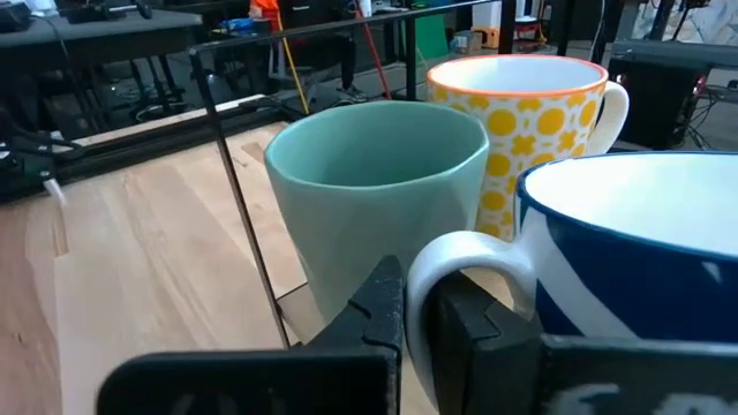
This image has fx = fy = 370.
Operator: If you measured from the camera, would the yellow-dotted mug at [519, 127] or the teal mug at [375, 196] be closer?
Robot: Looks like the teal mug.
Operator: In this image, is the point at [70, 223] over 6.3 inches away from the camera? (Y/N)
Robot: Y
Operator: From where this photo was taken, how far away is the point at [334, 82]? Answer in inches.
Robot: Depth: 135.7 inches.
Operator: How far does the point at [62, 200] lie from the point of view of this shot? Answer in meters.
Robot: I'd say 0.428 meters.
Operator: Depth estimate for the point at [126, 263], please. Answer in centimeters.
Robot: Roughly 32.3 centimeters from the viewpoint.
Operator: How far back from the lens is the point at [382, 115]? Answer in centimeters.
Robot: Estimated at 18.3 centimeters.
